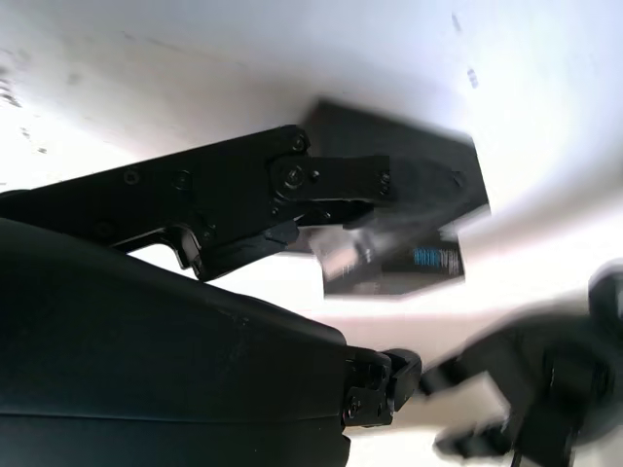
<question>camera to pixel (577, 134) longer than camera to pixel (144, 35)? Return a boolean.</question>
<answer>True</answer>
<question>Can you tell me which is farther away, pixel (58, 215) or pixel (38, 157)?</question>
<answer>pixel (38, 157)</answer>
<question>Along the viewing direction, how far away is pixel (434, 278) in m? Number only.</question>
<answer>0.316</answer>
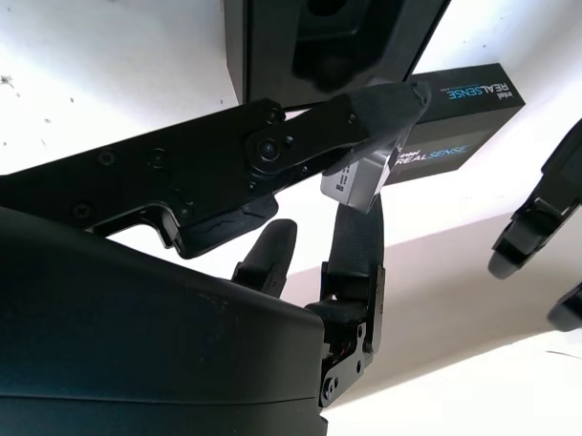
<question>camera to pixel (44, 104) longer than camera to pixel (132, 164)? Return a boolean.</question>
<answer>True</answer>
<question>Can you tell me which is farther away, pixel (134, 83) or pixel (430, 65)?</question>
<answer>pixel (430, 65)</answer>
<question>Along the viewing direction, how far away is pixel (81, 93) in m? Number only.</question>
<answer>0.188</answer>
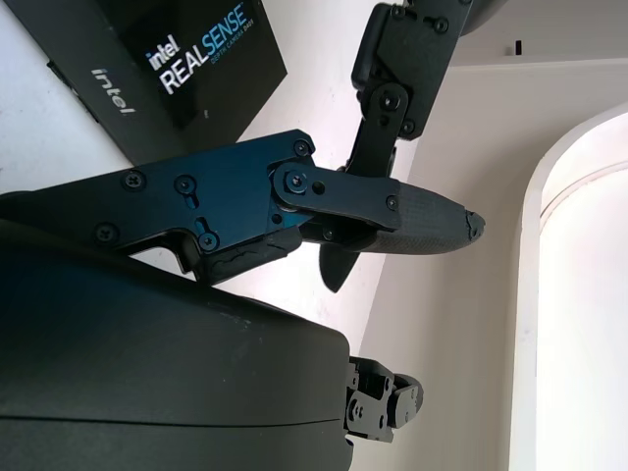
<question>camera to pixel (216, 228) longer than camera to pixel (494, 40)? Return a boolean.</question>
<answer>False</answer>
<question>Can you tell me which is farther away, pixel (445, 123) or pixel (330, 304)?</question>
<answer>pixel (445, 123)</answer>
<question>Along the viewing direction, how far away is pixel (485, 106) in m? Number only.</question>
<answer>1.085</answer>
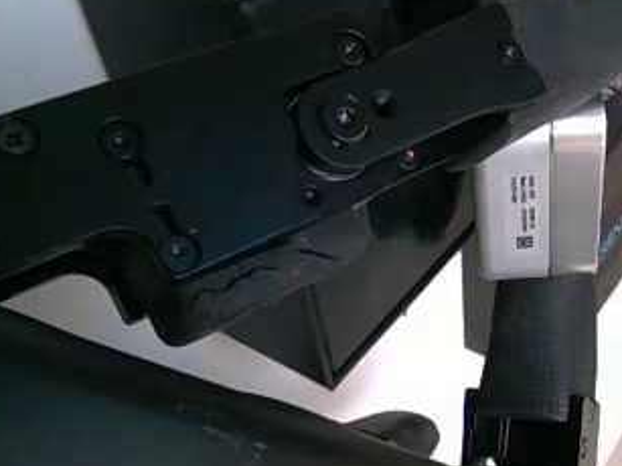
<question>camera to pixel (331, 349) longer than camera to pixel (3, 59)? Return a boolean.</question>
<answer>True</answer>
<question>Can you tell me which is farther away, pixel (410, 367) or pixel (418, 262)?</question>
<answer>pixel (410, 367)</answer>
<question>Along the viewing direction, how far away is pixel (416, 347) in m? Number only.</question>
<answer>0.281</answer>
